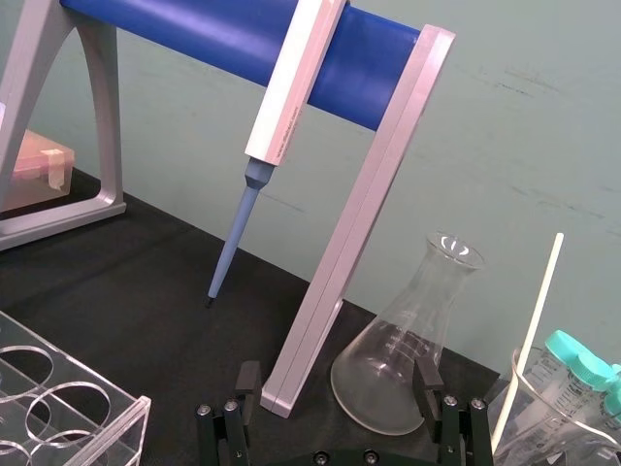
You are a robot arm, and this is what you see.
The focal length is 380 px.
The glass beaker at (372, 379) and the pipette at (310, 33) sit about 23 cm from each other.
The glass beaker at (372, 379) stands 15 cm high.
